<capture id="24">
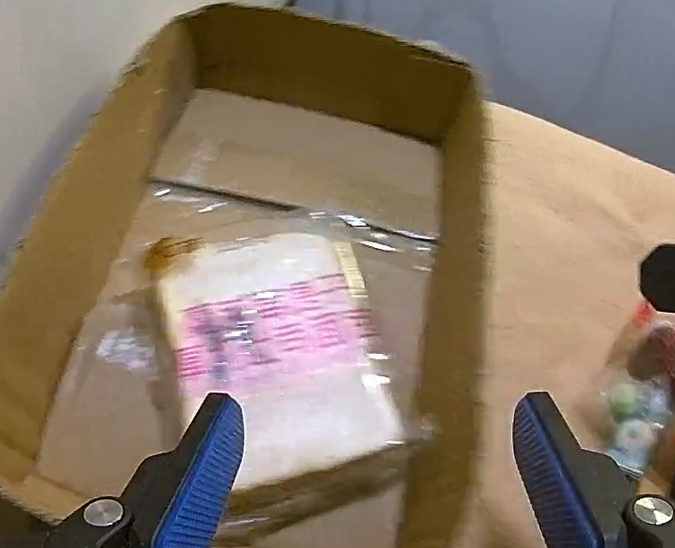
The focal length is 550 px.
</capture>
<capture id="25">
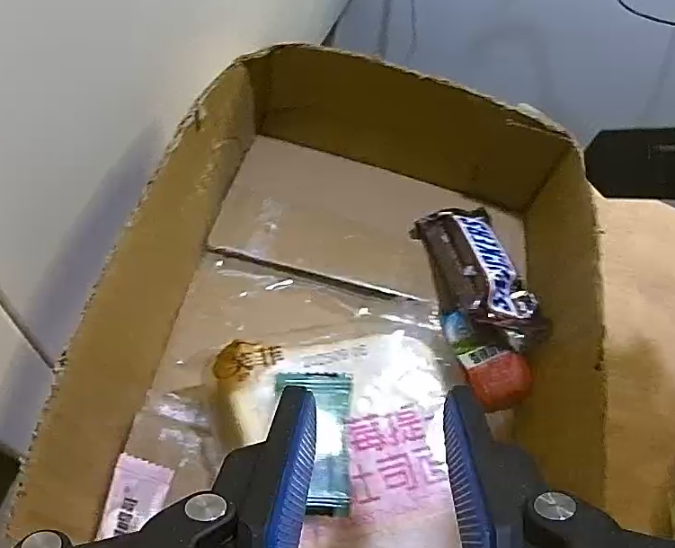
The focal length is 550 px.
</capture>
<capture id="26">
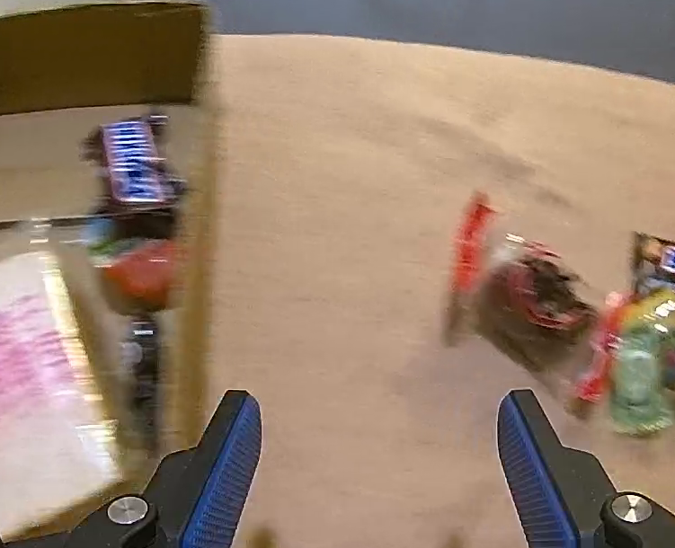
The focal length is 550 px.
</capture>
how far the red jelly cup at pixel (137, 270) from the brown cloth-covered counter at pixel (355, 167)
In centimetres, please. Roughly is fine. ~11 cm
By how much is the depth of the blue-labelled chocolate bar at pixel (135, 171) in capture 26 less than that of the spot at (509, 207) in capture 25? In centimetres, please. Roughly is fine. 8 cm
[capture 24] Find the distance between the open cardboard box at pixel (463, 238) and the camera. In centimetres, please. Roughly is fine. ~24 cm
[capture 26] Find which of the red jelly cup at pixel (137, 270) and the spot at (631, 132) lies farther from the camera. The spot at (631, 132)
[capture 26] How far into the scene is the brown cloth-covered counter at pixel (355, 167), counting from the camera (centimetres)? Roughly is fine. ~26 cm
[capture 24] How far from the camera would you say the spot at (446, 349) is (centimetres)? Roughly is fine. ~23 cm
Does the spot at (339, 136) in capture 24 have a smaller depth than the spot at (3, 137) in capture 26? No
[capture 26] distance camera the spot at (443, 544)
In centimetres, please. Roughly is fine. ~18 cm
